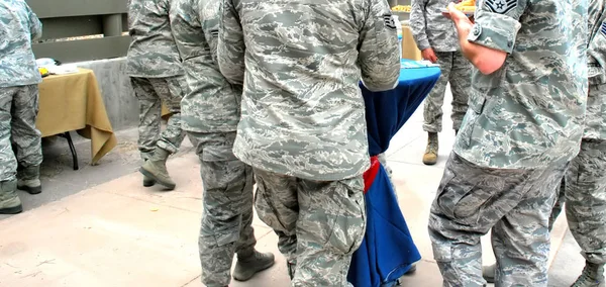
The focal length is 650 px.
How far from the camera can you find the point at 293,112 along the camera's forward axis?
2.34 metres

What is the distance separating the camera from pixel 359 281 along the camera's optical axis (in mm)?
3018

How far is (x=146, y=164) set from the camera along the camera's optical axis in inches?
201

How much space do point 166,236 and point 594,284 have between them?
101 inches

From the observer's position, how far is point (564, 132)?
249cm

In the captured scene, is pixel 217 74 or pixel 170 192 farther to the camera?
pixel 170 192

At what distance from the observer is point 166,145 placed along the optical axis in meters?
5.10

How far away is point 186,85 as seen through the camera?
308cm

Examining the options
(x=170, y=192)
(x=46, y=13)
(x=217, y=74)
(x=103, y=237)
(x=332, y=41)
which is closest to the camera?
(x=332, y=41)

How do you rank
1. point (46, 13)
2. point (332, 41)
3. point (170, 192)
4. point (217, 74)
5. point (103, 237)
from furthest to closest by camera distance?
point (46, 13) → point (170, 192) → point (103, 237) → point (217, 74) → point (332, 41)

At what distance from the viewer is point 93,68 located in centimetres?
679

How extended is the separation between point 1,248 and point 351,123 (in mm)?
2790

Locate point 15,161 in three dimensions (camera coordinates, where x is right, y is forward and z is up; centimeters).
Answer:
(-214, 482, -13)

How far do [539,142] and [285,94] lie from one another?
99cm

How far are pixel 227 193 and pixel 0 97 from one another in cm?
259

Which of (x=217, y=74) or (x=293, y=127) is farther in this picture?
(x=217, y=74)

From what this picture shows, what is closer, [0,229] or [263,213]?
[263,213]

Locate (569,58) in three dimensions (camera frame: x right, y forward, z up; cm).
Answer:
(100, 244, 32)

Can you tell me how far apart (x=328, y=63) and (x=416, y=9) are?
3338 mm

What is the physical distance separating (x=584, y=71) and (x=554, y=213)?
1174 millimetres

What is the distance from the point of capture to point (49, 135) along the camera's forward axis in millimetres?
5730

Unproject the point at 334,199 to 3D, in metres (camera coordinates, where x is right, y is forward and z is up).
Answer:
(0.12, 2.44, -0.21)

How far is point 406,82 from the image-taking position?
116 inches
